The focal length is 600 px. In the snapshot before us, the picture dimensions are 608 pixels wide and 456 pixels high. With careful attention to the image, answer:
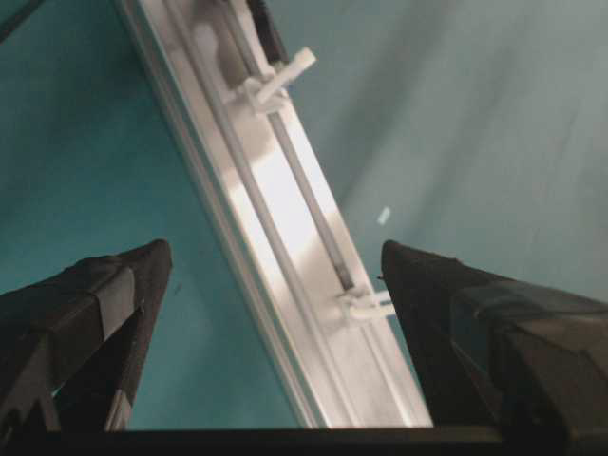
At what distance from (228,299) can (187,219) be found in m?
0.048

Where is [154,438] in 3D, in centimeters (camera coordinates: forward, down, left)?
(7.3, 2.7, 1.6)

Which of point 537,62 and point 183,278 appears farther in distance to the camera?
point 537,62

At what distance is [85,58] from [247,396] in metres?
0.194

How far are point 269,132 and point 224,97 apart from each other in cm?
2.9

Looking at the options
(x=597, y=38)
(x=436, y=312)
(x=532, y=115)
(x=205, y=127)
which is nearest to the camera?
(x=436, y=312)

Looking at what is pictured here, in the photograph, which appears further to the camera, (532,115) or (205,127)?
(532,115)

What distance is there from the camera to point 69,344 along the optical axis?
9.6 cm

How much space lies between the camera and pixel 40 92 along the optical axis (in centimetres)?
29.4

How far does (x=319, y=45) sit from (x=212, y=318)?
18.7 cm

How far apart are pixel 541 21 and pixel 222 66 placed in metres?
0.332

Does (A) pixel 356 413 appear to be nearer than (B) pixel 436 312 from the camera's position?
No

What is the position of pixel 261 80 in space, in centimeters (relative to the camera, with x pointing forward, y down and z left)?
(31.9, -7.1, 1.3)

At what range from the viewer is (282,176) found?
12.47 inches

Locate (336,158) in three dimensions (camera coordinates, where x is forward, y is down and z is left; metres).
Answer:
(0.373, -0.035, -0.031)

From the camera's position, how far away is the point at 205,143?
0.301 meters

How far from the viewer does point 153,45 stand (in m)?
0.311

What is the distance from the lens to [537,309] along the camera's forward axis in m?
0.096

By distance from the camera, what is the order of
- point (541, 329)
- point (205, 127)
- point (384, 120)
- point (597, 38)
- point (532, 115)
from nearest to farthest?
point (541, 329)
point (205, 127)
point (384, 120)
point (532, 115)
point (597, 38)

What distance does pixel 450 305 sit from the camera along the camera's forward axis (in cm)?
11.3

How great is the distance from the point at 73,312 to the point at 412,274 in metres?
0.074

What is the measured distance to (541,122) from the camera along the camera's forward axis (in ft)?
1.578

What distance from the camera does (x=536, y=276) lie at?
1.423 feet
